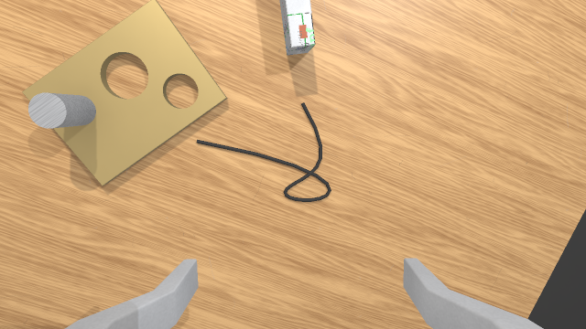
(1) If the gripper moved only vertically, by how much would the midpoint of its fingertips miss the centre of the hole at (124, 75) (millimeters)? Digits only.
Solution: 175
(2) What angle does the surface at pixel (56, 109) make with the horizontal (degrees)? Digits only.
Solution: 0
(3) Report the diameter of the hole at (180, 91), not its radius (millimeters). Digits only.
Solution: 36
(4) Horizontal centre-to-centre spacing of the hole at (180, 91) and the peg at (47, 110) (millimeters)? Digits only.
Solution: 101
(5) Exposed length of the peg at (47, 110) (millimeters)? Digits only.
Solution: 56
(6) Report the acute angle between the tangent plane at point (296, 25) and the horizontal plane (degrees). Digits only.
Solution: 0
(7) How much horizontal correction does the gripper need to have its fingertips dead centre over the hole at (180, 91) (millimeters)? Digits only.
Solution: 122
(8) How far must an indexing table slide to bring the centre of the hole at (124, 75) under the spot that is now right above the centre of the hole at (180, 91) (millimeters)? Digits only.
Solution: 56
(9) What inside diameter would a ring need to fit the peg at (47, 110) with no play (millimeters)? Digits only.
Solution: 30
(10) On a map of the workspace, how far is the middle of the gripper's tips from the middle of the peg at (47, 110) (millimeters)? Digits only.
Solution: 201
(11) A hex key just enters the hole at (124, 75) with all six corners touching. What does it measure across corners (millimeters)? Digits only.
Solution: 46
